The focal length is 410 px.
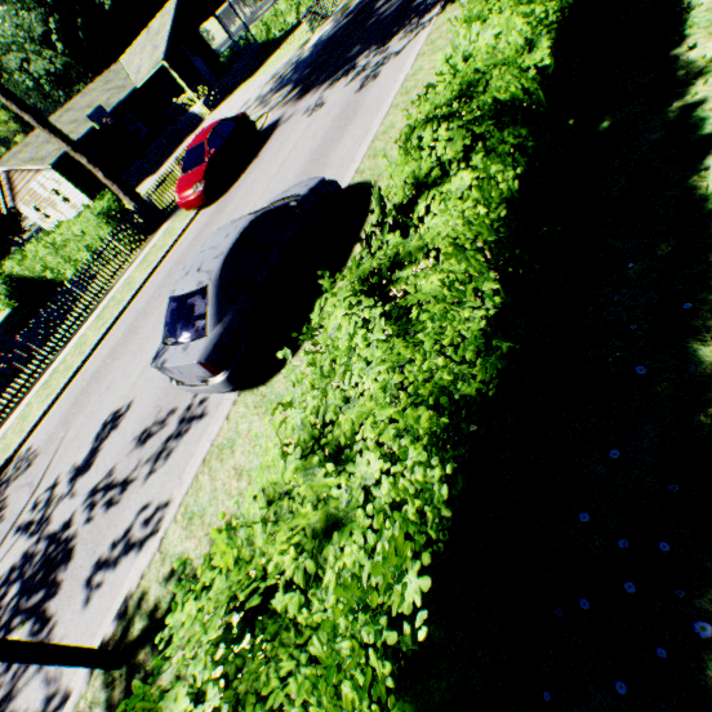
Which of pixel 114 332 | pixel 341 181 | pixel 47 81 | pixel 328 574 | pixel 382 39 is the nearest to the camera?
pixel 328 574

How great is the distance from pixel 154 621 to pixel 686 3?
37.1 ft

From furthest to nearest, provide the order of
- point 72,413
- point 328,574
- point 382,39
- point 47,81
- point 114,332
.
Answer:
point 47,81 → point 382,39 → point 114,332 → point 72,413 → point 328,574

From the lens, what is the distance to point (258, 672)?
6.67 feet

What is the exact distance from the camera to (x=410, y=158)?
381cm

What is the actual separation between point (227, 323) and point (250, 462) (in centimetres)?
206

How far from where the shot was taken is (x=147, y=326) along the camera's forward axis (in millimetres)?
11704

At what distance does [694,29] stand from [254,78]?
3305 centimetres

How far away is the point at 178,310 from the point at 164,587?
3.86 metres

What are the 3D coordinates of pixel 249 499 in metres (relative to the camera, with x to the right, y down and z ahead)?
(-0.67, 0.90, 2.68)

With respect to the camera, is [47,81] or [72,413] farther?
[47,81]

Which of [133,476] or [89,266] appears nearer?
[133,476]

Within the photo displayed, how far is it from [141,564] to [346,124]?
11.8 metres

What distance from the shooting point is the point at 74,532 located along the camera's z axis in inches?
299

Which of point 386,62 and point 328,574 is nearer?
point 328,574

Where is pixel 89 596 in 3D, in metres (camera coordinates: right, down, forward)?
(-3.84, 3.47, 6.30)

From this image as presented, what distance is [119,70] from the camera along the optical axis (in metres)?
35.9

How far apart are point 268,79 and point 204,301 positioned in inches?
1054

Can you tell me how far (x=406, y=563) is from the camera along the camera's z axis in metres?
1.80

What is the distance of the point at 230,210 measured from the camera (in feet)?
45.1

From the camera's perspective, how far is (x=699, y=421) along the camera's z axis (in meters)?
3.05

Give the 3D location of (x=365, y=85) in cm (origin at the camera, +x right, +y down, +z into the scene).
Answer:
(34, -889, 1321)

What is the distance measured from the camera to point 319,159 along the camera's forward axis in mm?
11613
